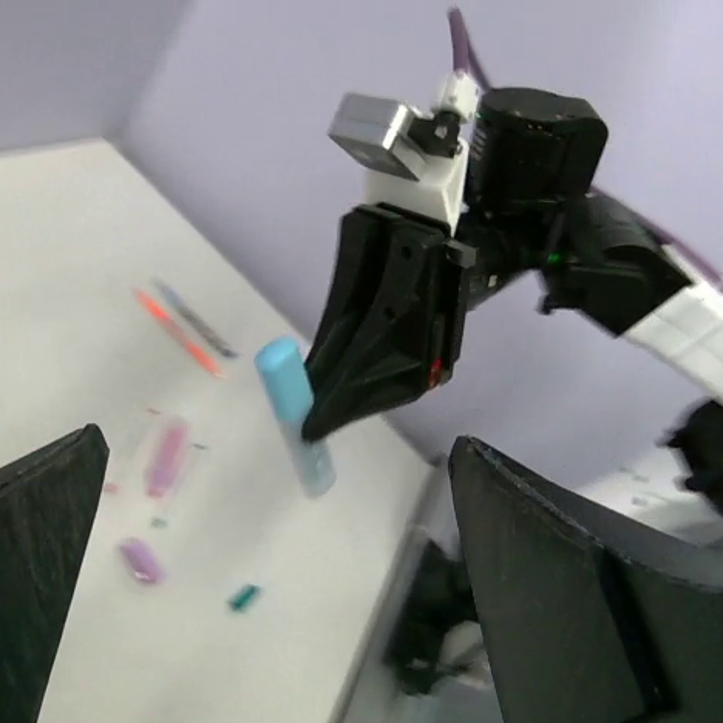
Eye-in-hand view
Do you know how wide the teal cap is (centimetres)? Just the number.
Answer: 2.2
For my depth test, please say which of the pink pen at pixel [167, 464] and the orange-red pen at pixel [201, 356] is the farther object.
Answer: orange-red pen
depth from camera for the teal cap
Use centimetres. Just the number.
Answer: 28.4
